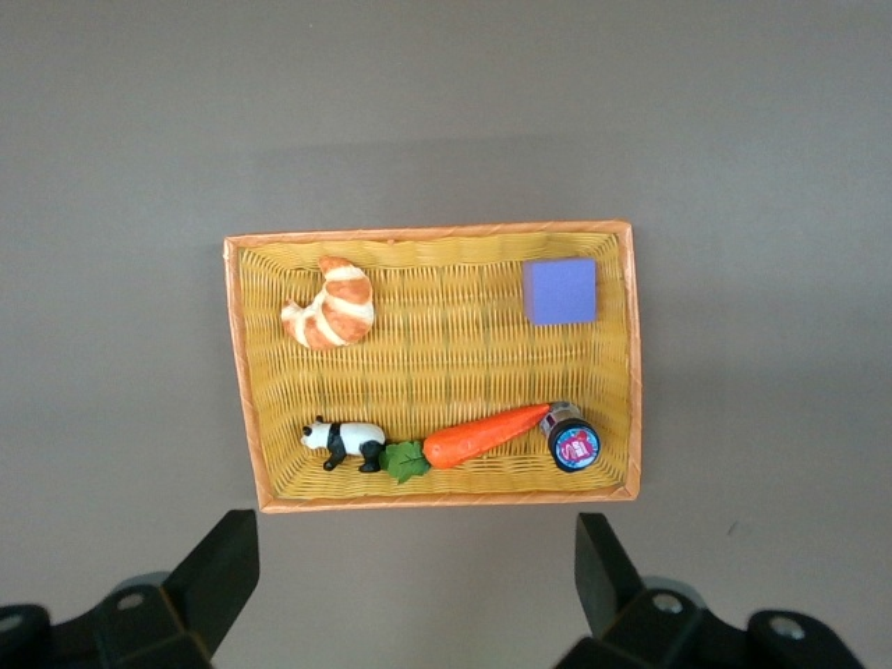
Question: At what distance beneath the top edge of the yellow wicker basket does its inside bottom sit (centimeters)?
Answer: 6.5

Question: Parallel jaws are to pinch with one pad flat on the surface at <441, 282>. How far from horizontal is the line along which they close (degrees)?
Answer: 90

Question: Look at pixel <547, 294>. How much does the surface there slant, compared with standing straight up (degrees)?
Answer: 88

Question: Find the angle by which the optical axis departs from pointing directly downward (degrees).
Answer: 8

